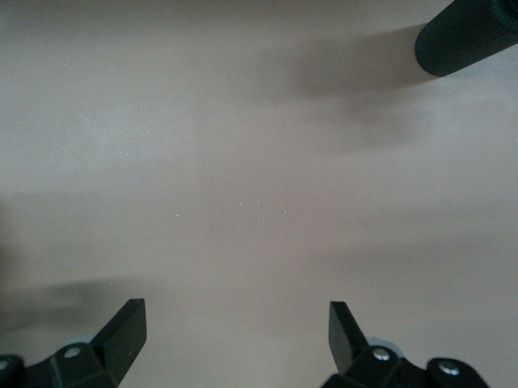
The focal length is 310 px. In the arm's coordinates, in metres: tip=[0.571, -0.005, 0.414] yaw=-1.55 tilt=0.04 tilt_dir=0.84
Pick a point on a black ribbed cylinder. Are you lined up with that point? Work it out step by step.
Black ribbed cylinder: pixel (472, 30)
Going straight down, the gripper lands at: (260, 208)
Offset right in the picture ≈ 0.276 m
Offset up in the picture ≈ 0.242 m
Picture right, in the arm's axes = (cos(yaw), sin(yaw)) = (cos(-1.55), sin(-1.55)) = (0.021, -1.000)
Picture up, in the arm's axes = (-sin(yaw), cos(yaw)) = (1.000, 0.021)
Move = offset right × picture right + offset up × picture up = 0.276 × (0.021, -1.000) + 0.242 × (1.000, 0.021) = (0.248, -0.271) m
New position = tip + move = (0.571, -0.005) + (0.248, -0.271) = (0.819, -0.276) m
Length of the move = √(0.248² + (-0.271)²) = 0.367 m
Lined up (within 0.02 m)? 0.367 ≥ 0.02, so no
